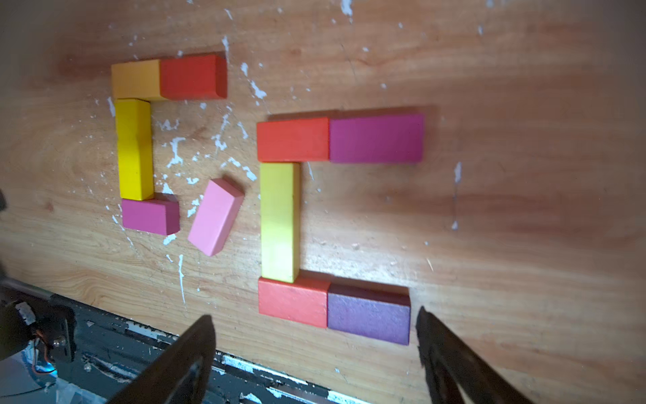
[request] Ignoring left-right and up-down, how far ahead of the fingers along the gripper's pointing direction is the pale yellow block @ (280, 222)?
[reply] 90mm
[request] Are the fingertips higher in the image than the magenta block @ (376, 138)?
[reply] no
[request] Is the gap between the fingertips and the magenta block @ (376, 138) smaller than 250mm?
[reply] yes
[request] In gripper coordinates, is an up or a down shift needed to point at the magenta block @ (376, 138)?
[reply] up
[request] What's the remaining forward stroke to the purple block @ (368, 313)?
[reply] 50mm
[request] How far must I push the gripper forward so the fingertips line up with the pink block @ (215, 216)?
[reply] 108mm
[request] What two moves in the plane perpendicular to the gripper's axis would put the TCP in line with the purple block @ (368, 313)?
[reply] 37mm right, 57mm down
